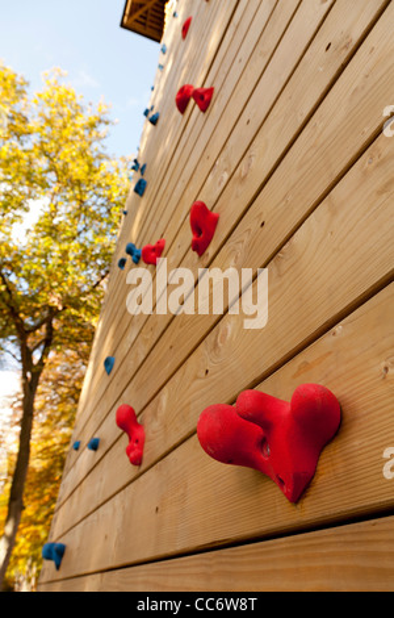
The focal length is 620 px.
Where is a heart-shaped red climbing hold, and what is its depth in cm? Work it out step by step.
Position in the image: (273, 434)
Edges: (198, 437), (336, 430)
Span in pixels = √((336 − 198)² + (437 − 430)²) = 138 px
True span ≈ 11.5 cm
Depth = focal length × true span / span in pixels = 620 × 11.5 / 138 = 51.7 cm
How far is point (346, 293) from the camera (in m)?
0.52
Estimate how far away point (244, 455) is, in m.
0.55
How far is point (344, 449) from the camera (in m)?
0.48
